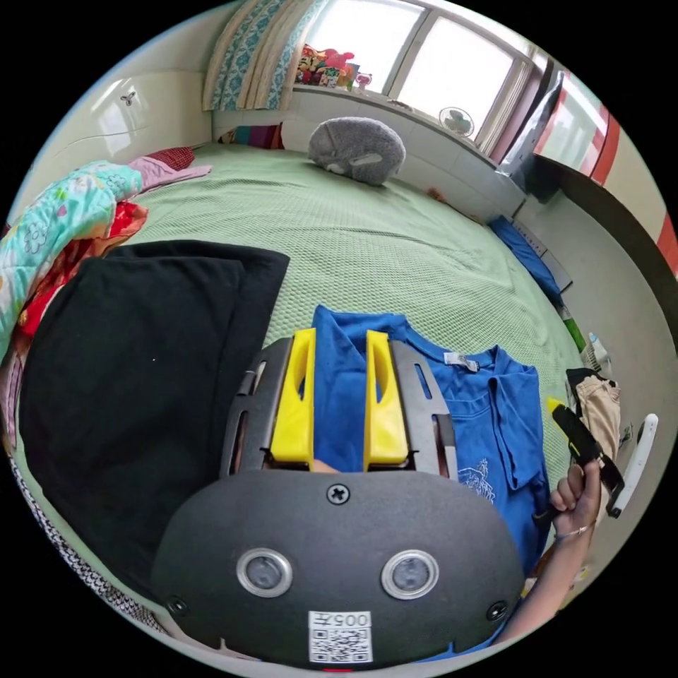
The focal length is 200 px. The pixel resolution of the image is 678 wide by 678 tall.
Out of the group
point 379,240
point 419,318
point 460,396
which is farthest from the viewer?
point 379,240

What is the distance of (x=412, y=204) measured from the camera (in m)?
0.789

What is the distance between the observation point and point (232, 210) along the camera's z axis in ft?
1.215

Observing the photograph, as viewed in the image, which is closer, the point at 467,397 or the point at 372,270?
the point at 467,397

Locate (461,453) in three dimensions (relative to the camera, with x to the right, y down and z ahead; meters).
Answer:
(0.155, 0.145, 0.208)

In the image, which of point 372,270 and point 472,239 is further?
point 472,239

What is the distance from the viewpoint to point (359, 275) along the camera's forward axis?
0.329 metres

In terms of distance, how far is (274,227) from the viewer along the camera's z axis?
13.75 inches

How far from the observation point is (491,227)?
1186 millimetres

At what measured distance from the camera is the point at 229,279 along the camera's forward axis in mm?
205

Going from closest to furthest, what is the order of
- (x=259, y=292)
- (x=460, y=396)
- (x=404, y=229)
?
(x=259, y=292) → (x=460, y=396) → (x=404, y=229)

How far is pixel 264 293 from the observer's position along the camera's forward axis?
22.4 centimetres

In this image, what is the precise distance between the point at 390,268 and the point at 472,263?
1.386 ft

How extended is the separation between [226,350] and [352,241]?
13.34 inches

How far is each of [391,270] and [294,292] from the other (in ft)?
0.680

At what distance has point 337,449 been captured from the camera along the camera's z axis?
178 millimetres

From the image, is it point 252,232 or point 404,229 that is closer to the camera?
point 252,232

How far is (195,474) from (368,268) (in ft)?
1.239

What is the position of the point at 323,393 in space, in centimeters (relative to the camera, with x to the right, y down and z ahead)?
(-2.0, 5.0, 19.5)

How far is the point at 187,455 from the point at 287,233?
0.385m

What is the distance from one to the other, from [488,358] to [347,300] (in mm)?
281

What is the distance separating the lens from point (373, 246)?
1.326 ft

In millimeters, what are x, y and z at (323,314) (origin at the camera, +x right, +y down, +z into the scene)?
(-24, -34, 233)
